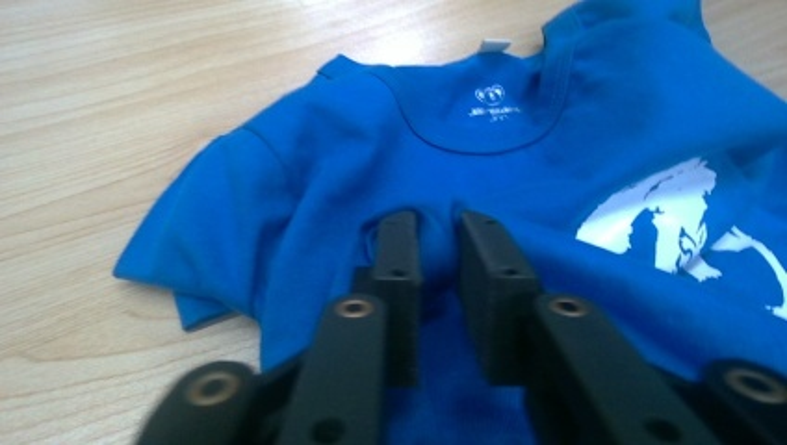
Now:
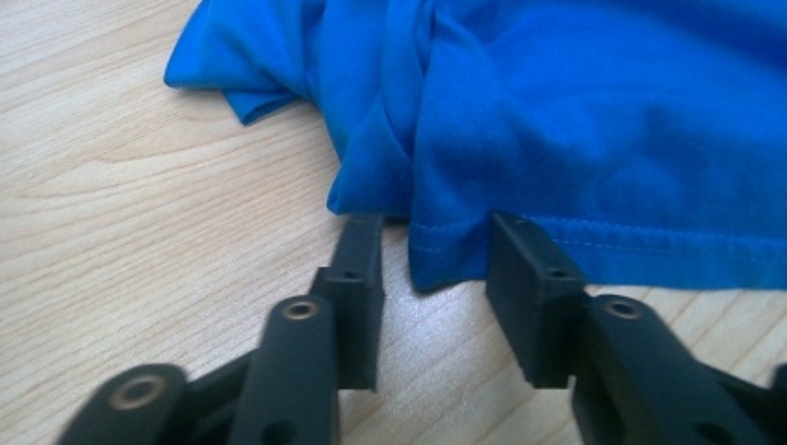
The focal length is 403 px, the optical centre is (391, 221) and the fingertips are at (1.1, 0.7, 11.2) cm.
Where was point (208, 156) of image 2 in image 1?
[140, 367]
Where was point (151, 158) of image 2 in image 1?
[78, 361]
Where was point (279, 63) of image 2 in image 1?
[227, 285]
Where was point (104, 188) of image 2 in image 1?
[16, 396]
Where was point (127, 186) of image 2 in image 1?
[40, 397]
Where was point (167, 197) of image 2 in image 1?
[81, 418]
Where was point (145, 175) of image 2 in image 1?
[65, 384]
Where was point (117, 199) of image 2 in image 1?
[26, 413]
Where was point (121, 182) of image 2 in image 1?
[36, 391]
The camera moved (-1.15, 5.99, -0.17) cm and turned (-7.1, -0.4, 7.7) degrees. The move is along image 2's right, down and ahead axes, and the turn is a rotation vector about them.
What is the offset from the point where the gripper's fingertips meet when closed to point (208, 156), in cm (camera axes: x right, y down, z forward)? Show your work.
Match in image 1: (140, 367)
Lens distortion: small
Corrected for the turn = (140, 367) rotated by (7.1, 0.4, -7.7) degrees = (171, 343)
Disparity in y = 343 − 156 = 187 px
Pixels from centre = 343 − 221 = 122 px
Depth = (focal length × move down − pixels from centre × move ahead) ÷ disparity = (403 × 5.99 − 122 × (-0.17)) ÷ 187 = (2413.97 − (-20.74)) ÷ 187 = 2434.71 ÷ 187 = 13.0 cm
Right of the camera = (x − centre x) × depth ÷ focal length = (208 − 391) × 13.0 ÷ 403 = -5.9 cm
Down from the camera = (y − centre y) × depth ÷ focal length = (156 − 221) × 13.0 ÷ 403 = -2.1 cm
From the fingertips = (right, down, depth) − fingertips = (-5.9, -2.1, 13.0) − (1.1, 0.7, 11.2) = (-7.0, -2.8, 1.8) cm
Between the fingers? no
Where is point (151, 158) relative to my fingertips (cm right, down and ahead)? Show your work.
Match in image 1: (78, 361)
Lens distortion: small
Corrected for the turn = (78, 361) rotated by (7.1, 0.4, -7.7) degrees = (112, 345)
Disparity in y = 345 − 158 = 187 px
Pixels from centre = 345 − 221 = 124 px
Depth = (focal length × move down − pixels from centre × move ahead) ÷ disparity = (403 × 5.99 − 124 × (-0.17)) ÷ 187 = (2413.97 − (-21.08)) ÷ 187 = 2435.05 ÷ 187 = 13.0 cm
Right of the camera = (x − centre x) × depth ÷ focal length = (151 − 391) × 13.0 ÷ 403 = -7.7 cm
Down from the camera = (y − centre y) × depth ÷ focal length = (158 − 221) × 13.0 ÷ 403 = -2.0 cm
From the fingertips = (right, down, depth) − fingertips = (-7.7, -2.0, 13.0) − (1.1, 0.7, 11.2) = (-8.8, -2.7, 1.8) cm
Between the fingers? no
